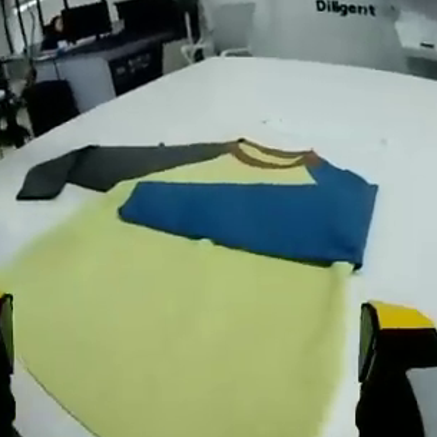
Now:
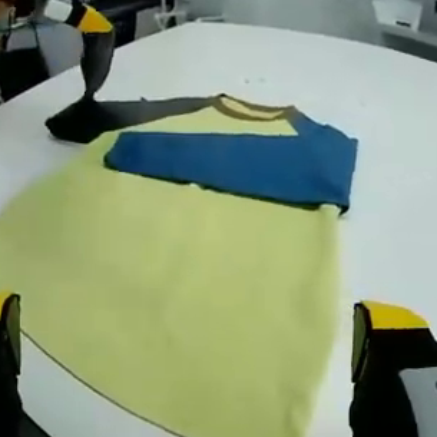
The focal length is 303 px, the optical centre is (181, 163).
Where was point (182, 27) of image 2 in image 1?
[205, 63]
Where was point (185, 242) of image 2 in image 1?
[192, 302]
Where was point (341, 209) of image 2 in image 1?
[354, 267]
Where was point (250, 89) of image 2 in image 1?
[266, 131]
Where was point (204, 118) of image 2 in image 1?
[220, 166]
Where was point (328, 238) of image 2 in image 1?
[338, 299]
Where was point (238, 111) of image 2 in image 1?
[255, 157]
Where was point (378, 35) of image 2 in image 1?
[403, 60]
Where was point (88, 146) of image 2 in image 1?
[105, 196]
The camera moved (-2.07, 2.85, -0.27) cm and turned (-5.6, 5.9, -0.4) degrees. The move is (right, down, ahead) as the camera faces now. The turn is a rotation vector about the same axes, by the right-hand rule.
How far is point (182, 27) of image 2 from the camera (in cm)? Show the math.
Same point in image 1: (205, 63)
Lens distortion: too large to triangulate
Estimated depth ≈ 109.9 cm
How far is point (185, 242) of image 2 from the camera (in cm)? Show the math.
Same point in image 1: (192, 302)
Lens distortion: too large to triangulate
Estimated depth ≈ 26.5 cm
